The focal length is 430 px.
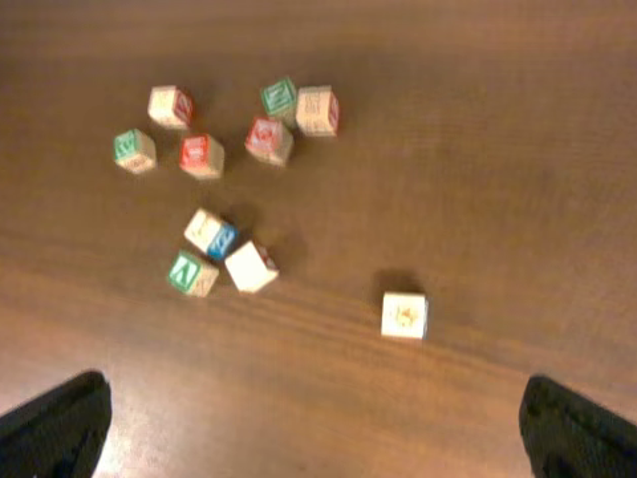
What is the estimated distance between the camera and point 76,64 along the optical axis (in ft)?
1.795

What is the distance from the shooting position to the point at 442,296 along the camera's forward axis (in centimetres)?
34.5

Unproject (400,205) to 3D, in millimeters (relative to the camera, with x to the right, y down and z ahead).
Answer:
(70, -29, 372)

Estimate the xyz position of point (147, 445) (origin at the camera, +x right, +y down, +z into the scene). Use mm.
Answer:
(-160, 194, 401)

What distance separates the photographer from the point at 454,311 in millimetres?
340

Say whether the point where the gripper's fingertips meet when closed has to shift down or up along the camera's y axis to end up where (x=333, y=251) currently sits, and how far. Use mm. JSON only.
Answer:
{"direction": "up", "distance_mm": 23}

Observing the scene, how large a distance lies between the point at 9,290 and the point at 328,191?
0.401 metres

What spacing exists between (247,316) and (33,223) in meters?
0.313

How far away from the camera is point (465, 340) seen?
0.333 meters

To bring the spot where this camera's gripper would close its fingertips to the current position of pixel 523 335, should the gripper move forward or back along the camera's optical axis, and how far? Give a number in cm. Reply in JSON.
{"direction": "forward", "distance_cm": 22.6}

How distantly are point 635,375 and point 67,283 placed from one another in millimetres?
530

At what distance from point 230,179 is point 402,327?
226mm

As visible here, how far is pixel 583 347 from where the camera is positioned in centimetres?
30.7

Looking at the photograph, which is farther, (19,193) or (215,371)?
(19,193)

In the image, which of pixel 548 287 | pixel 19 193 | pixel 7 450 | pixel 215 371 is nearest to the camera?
pixel 7 450

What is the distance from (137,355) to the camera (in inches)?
16.72

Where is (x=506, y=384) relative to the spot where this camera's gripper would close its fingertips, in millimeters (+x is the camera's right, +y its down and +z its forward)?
(140, 73, 223)

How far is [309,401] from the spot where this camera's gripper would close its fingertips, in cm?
28.5

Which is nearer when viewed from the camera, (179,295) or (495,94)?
(495,94)

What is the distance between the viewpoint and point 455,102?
0.375m

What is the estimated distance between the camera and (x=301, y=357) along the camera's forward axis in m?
0.371

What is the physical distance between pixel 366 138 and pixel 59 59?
44.6cm

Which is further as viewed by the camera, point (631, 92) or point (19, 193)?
point (19, 193)

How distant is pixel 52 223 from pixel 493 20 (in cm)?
51.4

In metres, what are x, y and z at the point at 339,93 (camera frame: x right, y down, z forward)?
(0.020, -0.140, 0.414)

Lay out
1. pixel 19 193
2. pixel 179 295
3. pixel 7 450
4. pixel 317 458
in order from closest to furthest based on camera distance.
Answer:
pixel 7 450 < pixel 317 458 < pixel 179 295 < pixel 19 193

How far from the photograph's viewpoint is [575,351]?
308 millimetres
